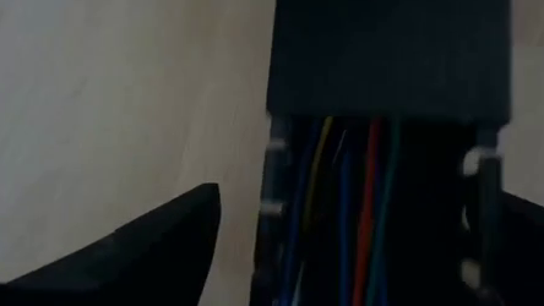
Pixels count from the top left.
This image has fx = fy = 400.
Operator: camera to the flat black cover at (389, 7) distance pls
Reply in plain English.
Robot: Its depth is about 8.4 cm.
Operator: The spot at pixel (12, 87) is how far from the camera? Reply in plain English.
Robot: The depth is 15.7 cm.
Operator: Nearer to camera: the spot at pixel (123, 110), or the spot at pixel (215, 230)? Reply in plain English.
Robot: The spot at pixel (215, 230) is closer to the camera.
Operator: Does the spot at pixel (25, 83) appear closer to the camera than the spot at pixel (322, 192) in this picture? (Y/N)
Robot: N.
